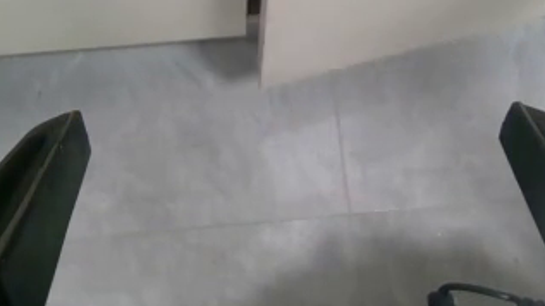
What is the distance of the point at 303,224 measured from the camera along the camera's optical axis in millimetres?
738

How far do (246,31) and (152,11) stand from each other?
0.12 meters

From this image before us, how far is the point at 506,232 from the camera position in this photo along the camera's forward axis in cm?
75.1

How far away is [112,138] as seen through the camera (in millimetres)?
750

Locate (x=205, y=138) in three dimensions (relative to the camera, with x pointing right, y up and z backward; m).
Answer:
(-0.091, 0.020, -0.761)

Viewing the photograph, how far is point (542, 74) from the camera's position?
2.707 feet

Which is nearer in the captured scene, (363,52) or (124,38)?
(124,38)

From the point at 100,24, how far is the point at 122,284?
32.1 centimetres

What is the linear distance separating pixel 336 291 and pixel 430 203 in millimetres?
174

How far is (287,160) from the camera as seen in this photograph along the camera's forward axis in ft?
2.50

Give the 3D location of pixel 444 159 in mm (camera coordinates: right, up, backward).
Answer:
(235, -8, -776)

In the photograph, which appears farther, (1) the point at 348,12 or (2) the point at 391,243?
(2) the point at 391,243

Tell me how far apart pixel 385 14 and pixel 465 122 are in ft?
0.73

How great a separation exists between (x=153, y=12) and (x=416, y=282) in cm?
46.4

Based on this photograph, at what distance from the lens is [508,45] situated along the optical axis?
83.6 centimetres

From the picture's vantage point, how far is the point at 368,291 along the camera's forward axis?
0.72 m

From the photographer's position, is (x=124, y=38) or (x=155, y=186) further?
(x=155, y=186)

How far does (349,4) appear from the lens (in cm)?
62.4

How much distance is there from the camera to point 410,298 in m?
0.72

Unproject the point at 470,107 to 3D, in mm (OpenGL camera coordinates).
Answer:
(280, 65, -802)

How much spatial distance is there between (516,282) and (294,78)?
0.40 meters
